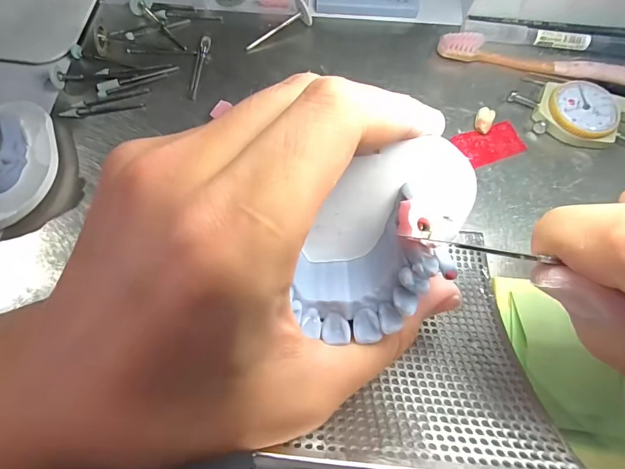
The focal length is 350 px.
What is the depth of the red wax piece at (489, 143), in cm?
20.4
